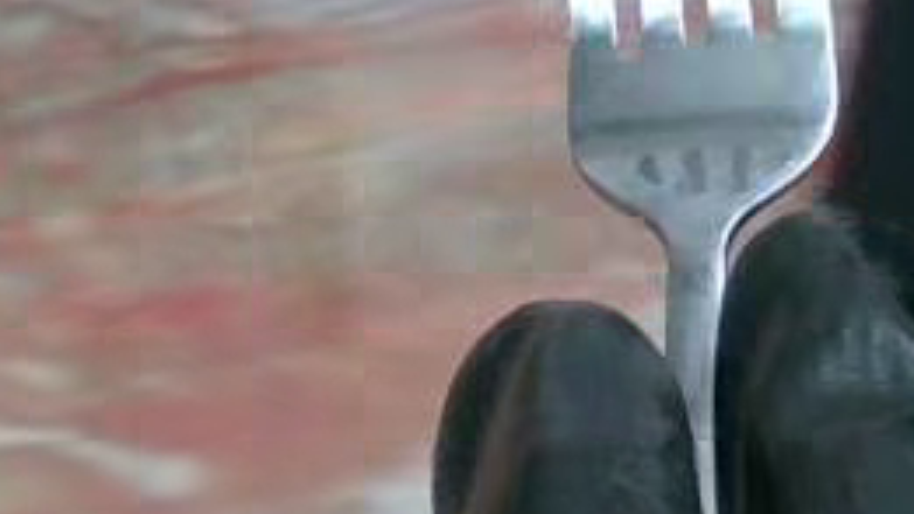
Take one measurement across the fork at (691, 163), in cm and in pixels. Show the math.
Actual size ~ 2.0 cm
Edge pixels: (580, 165), (811, 161)
Size in pixels = sqrt((811 - 580)**2 + (165 - 161)**2) = 231 px
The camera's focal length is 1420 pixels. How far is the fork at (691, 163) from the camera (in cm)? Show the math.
Distance = focal length * actual size / size in pixels = 1420 * 2.0 / 231 = 12.3 cm
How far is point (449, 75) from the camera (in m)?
0.517
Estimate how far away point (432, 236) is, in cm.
40.1
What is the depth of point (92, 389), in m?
0.346
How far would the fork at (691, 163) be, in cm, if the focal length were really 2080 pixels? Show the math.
Distance = focal length * actual size / size in pixels = 2080 * 2.0 / 231 = 18.0 cm
